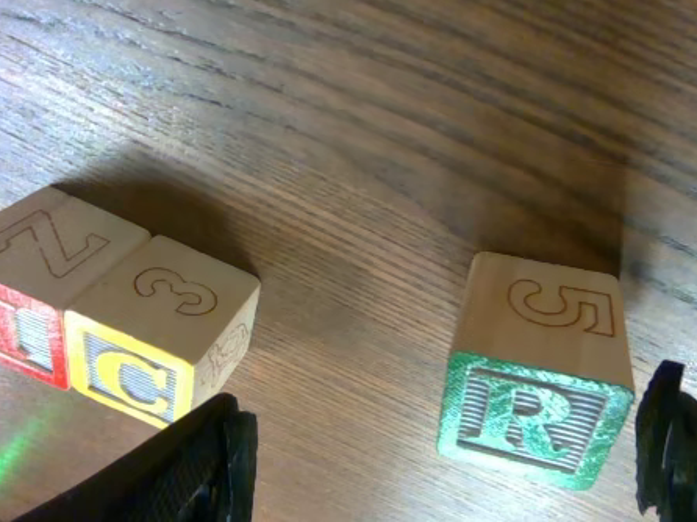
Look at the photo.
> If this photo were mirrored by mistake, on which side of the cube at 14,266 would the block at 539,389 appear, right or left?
left
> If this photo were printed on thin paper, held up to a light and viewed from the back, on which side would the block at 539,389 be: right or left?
left
